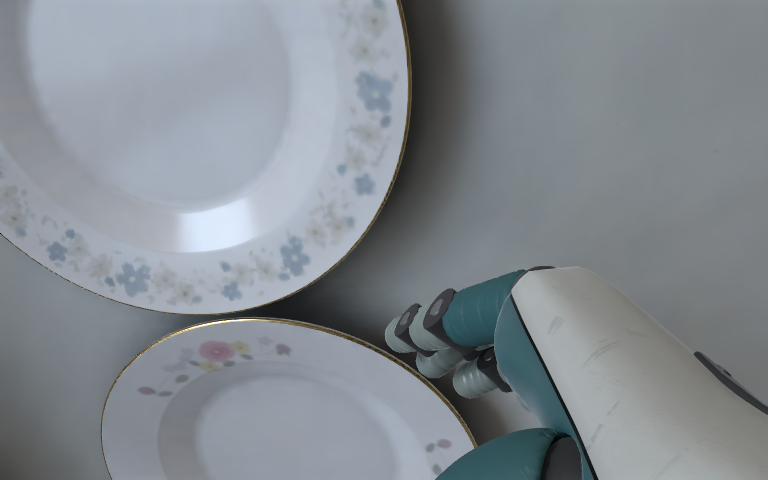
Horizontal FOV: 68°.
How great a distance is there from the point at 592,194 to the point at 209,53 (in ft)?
0.596

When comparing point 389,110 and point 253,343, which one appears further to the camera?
point 253,343

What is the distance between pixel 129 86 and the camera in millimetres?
258

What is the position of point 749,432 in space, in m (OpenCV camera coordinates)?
(0.049, 0.026, 0.076)

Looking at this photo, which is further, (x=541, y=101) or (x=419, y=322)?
(x=541, y=101)

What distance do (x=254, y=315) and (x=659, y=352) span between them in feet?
0.815

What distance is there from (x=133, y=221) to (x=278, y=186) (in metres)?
0.079

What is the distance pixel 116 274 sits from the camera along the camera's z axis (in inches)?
11.23

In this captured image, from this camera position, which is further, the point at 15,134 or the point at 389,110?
the point at 15,134

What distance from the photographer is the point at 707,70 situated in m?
0.231

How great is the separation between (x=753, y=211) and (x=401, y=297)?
16.7cm

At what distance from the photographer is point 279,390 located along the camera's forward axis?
0.327 m

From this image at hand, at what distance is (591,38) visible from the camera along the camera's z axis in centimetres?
23.1

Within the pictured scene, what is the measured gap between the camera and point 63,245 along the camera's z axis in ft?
0.925

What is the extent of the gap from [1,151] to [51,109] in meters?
0.030

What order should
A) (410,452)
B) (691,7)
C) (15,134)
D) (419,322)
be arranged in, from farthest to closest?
(410,452) → (15,134) → (691,7) → (419,322)

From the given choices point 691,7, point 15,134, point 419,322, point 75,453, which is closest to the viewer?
point 419,322

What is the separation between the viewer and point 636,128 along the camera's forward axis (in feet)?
0.803

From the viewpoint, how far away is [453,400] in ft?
1.061

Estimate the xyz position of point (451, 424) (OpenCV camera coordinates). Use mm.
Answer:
(35, 97, 297)

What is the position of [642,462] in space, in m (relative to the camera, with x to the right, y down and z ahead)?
(0.035, 0.030, 0.077)

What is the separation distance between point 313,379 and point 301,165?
0.418ft

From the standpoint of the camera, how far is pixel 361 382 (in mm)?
300
